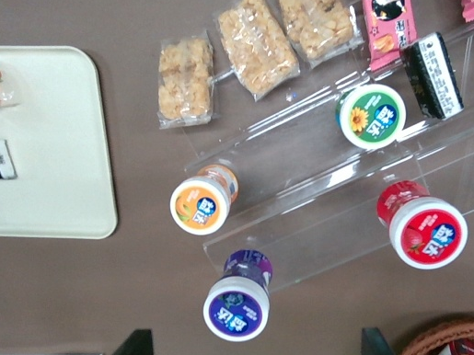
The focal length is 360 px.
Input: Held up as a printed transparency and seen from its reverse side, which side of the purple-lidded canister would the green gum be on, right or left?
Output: left
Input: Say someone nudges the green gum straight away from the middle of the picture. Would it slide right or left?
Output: right
